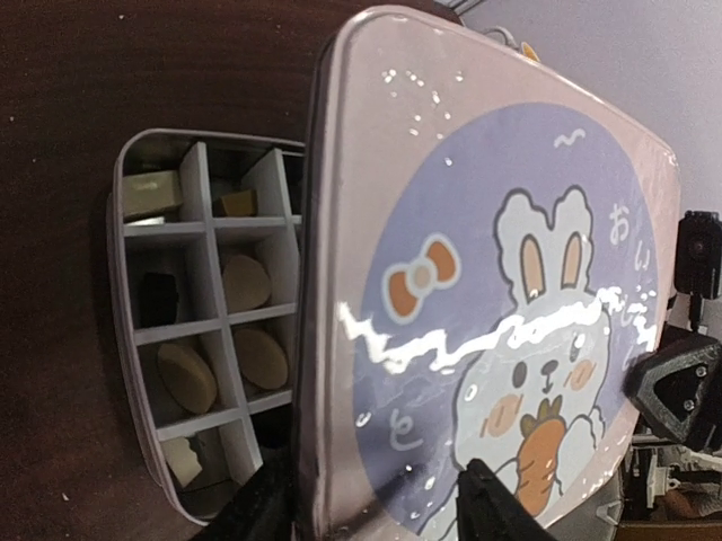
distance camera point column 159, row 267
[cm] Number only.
19.1

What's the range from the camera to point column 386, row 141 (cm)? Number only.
7.7

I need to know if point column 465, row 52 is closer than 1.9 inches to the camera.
No

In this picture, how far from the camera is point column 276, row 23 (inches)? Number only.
11.2

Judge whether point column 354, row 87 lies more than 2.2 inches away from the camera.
Yes

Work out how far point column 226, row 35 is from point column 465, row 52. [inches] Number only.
10.1

